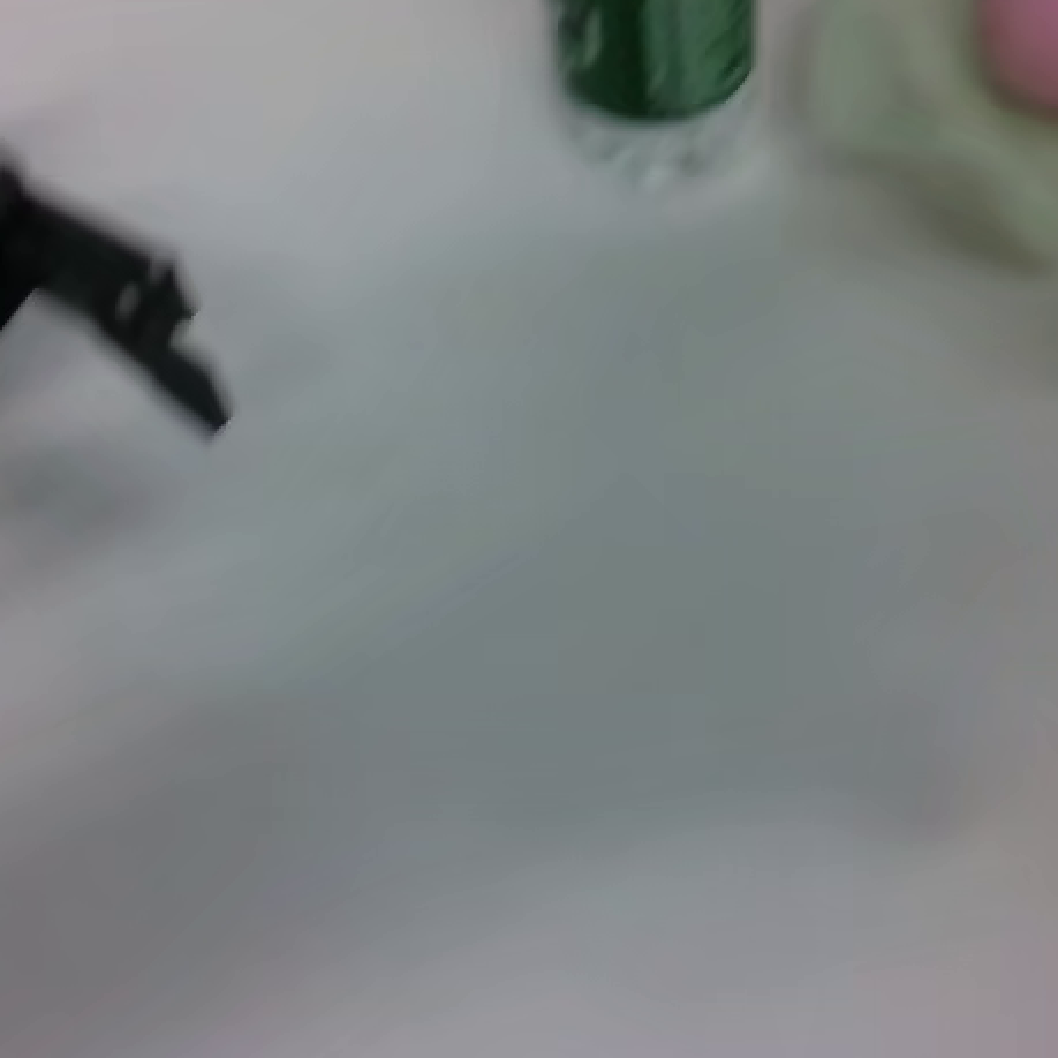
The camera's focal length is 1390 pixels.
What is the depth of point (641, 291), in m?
0.402
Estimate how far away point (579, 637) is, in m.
0.352
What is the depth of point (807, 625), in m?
0.348
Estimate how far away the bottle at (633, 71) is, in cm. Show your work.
Actual span ≈ 5.3 cm
Edge pixels: (561, 71), (752, 71)
Span in the image = 752 - 561 = 191 px
Distance from the camera = focal length · actual span / span in the image = 1390 · 5.3 / 191 = 38.6 cm
